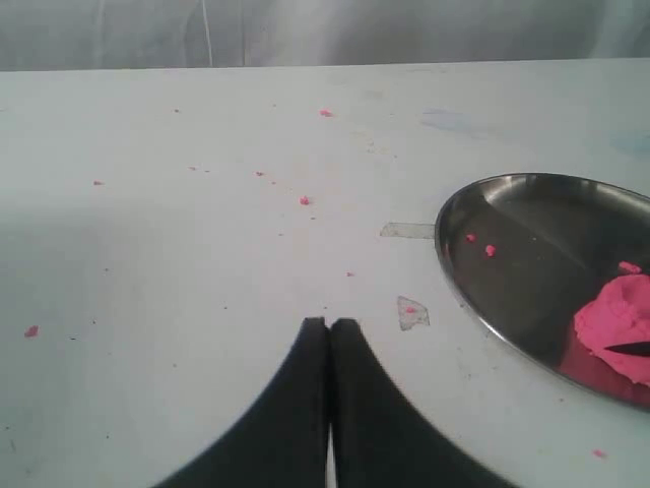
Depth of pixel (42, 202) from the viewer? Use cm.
The depth of pixel (42, 202) is 41.5 centimeters.

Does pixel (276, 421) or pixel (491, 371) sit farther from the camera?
Of the pair pixel (276, 421) and pixel (491, 371), the one farther out is pixel (491, 371).

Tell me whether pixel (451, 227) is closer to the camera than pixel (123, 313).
No.

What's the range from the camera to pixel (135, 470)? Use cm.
From the viewpoint of this photo, pixel (135, 470) is 24.4 centimeters away.

